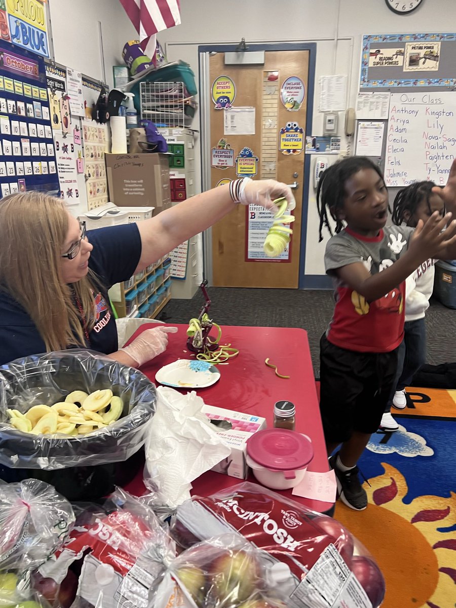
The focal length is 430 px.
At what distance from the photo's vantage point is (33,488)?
0.58 meters

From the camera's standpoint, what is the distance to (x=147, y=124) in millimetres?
3406

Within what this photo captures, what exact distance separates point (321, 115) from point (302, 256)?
4.26 ft

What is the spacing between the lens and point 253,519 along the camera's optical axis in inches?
21.3

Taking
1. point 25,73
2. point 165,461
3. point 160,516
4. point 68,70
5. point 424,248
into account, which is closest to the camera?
point 160,516

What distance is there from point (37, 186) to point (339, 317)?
184 centimetres

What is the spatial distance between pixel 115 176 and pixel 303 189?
70.1 inches

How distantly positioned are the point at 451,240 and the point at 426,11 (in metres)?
3.50

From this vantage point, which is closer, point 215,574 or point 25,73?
point 215,574

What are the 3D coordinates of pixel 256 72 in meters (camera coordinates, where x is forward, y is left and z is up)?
(3.88, -0.25, 2.09)

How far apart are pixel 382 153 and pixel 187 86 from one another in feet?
5.97

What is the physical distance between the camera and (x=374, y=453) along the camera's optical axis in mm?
1930

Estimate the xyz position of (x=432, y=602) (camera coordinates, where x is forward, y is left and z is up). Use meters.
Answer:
(1.26, -0.60, -0.88)

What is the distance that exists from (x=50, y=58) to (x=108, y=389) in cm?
239

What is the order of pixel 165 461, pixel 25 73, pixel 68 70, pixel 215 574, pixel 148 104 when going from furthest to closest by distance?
pixel 148 104
pixel 68 70
pixel 25 73
pixel 165 461
pixel 215 574

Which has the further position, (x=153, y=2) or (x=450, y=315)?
(x=450, y=315)

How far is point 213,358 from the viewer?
1.25 meters

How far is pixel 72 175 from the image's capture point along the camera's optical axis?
2.75 metres

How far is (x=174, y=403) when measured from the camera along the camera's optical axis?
91cm

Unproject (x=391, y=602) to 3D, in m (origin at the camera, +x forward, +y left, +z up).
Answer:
(1.26, -0.48, -0.87)

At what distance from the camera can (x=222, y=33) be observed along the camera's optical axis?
3.81 metres

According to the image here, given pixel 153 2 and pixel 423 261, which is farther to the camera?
pixel 153 2

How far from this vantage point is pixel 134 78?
3521 millimetres
